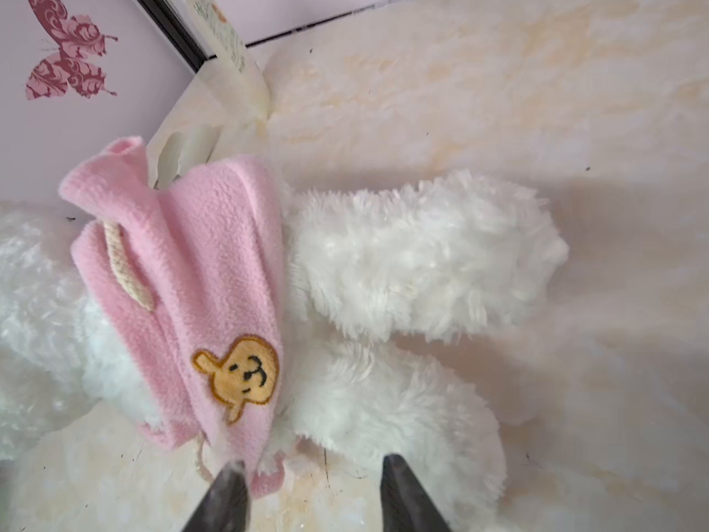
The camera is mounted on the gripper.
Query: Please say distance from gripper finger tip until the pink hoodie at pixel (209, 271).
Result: 0.078m
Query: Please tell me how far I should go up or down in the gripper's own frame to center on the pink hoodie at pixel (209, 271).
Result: 0.021m up
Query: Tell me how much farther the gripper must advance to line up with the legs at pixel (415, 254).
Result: 0.063m
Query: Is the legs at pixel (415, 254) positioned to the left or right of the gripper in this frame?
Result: right
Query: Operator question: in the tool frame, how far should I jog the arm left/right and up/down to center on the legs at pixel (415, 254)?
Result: 0.041m right and 0.028m up
